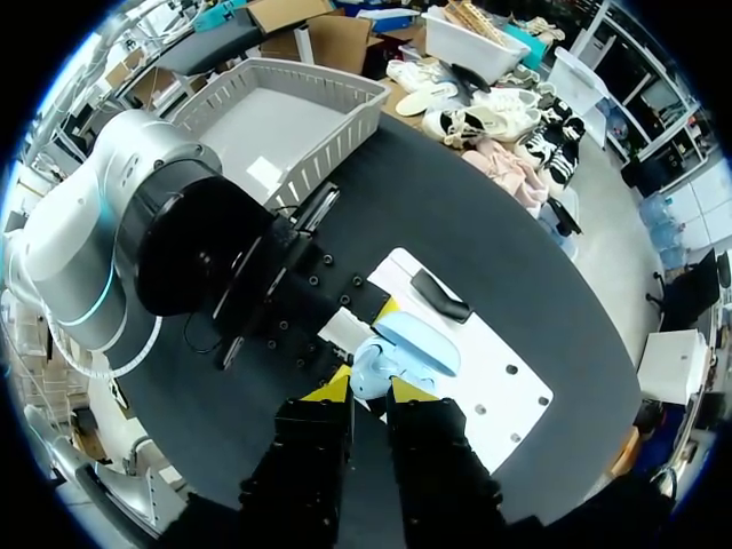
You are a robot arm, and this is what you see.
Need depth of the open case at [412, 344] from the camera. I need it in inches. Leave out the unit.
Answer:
4.5
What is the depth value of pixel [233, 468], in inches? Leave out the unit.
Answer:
9.1
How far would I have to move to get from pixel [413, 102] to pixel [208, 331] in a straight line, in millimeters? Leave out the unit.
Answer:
787
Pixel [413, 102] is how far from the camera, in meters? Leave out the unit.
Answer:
0.580
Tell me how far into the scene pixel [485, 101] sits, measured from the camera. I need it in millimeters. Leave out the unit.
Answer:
525
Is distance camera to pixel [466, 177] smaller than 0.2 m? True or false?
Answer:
false
